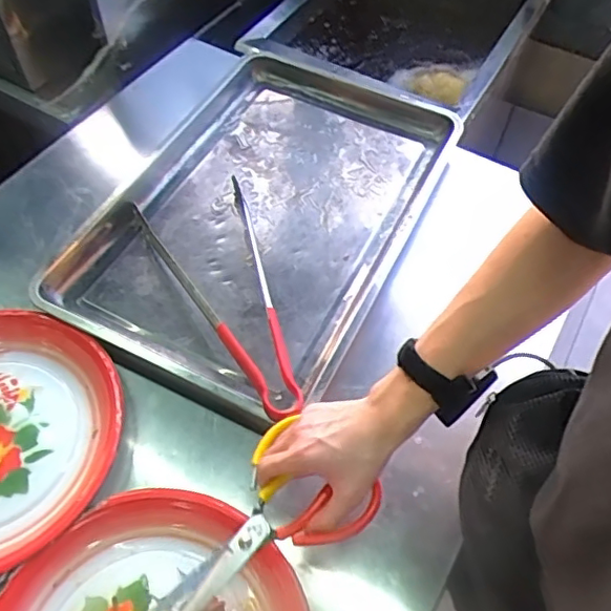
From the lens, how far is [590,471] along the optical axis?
1.065 ft

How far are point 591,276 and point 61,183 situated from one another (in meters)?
0.759

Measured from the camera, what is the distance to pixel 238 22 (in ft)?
3.923

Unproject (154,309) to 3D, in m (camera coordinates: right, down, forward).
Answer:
(-0.193, 0.005, 0.779)

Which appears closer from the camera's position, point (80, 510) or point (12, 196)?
point (80, 510)

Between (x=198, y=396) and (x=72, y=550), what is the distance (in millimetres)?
202

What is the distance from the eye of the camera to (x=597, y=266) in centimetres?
46.9

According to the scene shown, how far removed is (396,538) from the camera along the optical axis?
24.90 inches

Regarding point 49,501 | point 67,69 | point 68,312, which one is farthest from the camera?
point 67,69

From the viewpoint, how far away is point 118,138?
1.037m

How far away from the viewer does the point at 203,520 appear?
0.617 m

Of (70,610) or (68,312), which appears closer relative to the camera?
(70,610)

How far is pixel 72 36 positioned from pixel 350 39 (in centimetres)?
53.3

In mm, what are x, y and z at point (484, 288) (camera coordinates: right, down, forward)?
(143, -14, 484)

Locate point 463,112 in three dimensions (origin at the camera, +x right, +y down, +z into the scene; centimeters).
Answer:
(26.5, -32.4, 102.1)

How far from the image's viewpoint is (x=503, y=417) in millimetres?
500

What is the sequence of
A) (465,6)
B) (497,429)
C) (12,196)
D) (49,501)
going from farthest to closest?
(465,6), (12,196), (49,501), (497,429)

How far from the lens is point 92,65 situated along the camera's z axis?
101.9cm

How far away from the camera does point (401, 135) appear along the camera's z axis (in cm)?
97.0

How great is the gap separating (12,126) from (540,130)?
122.0cm

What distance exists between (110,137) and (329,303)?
0.520 metres

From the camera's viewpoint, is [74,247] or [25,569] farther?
[74,247]

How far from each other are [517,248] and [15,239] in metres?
0.673
